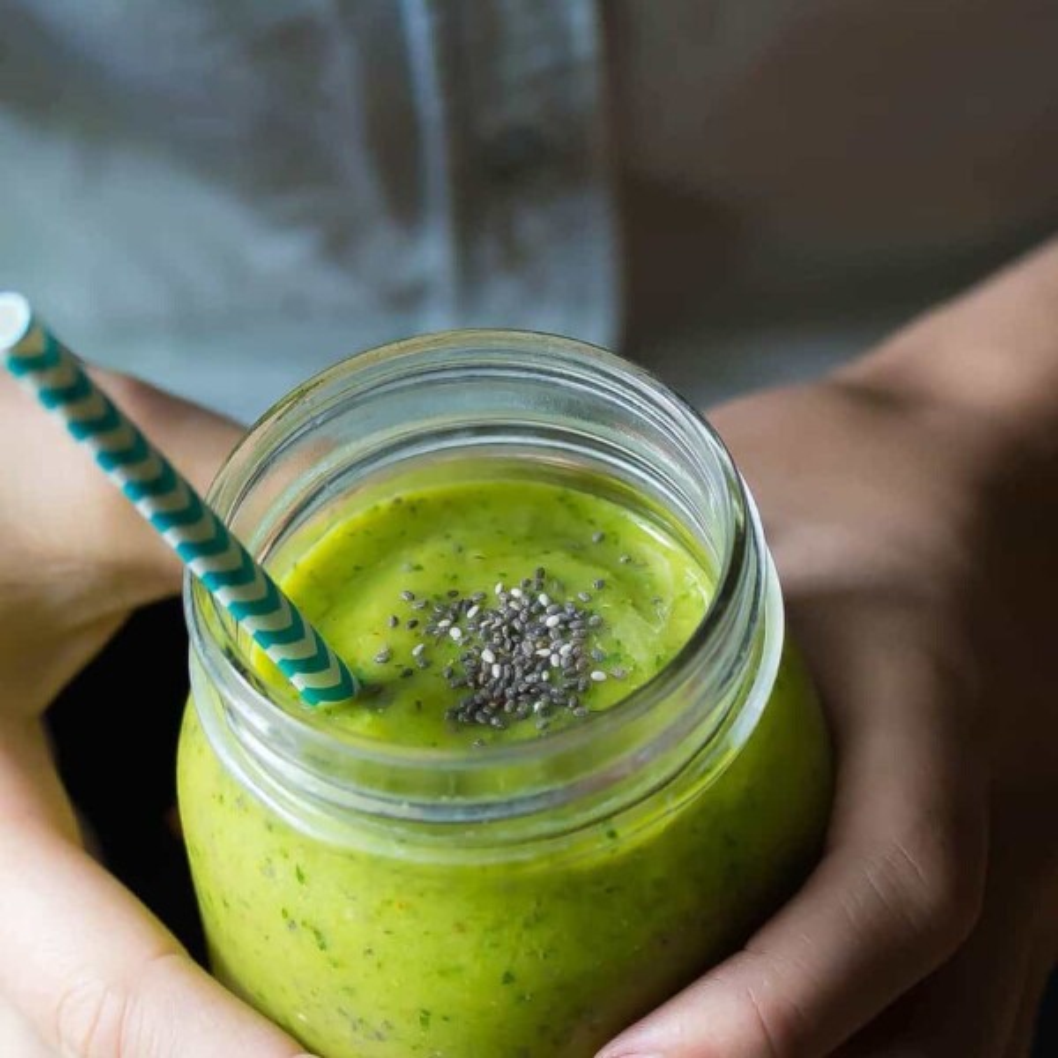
The distance from the camera to pixel column 11, row 503 exceeds that to the pile of chia seeds at column 512, row 651 by 8 cm.
As for pixel column 797, row 101 and pixel column 690, row 709, the farther away is pixel column 797, row 101.
By my estimate, the glass jar at column 508, row 824 is 27 cm from the camera.
The glass jar at column 508, row 824 and the pile of chia seeds at column 512, row 651 sit about 3 cm from each other.
